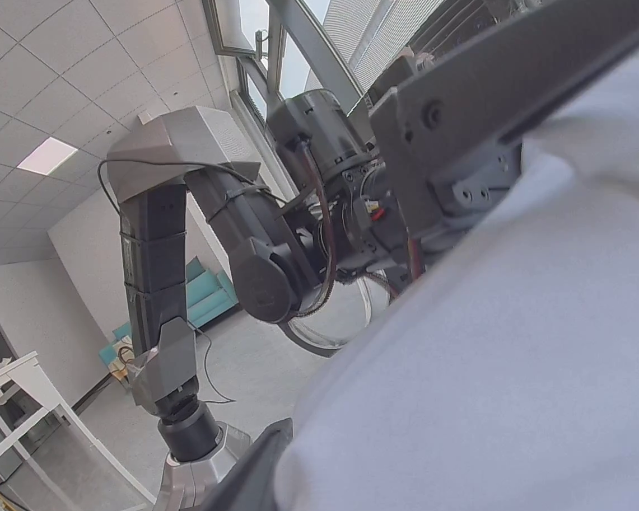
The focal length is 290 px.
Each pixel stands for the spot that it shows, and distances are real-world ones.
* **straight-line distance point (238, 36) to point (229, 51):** 207 mm.
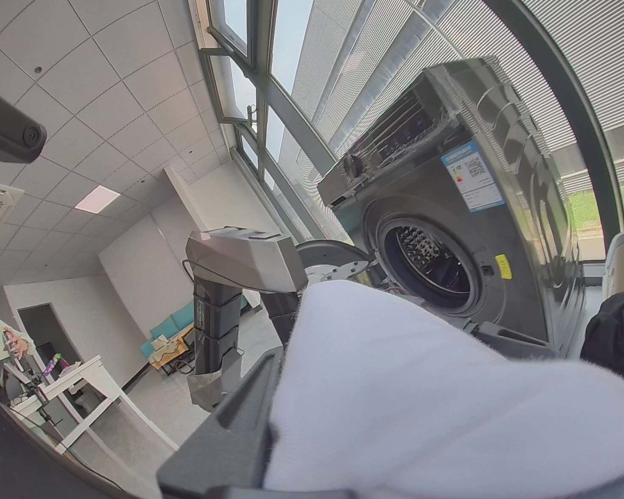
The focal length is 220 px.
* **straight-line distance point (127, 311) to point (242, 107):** 4938 mm.
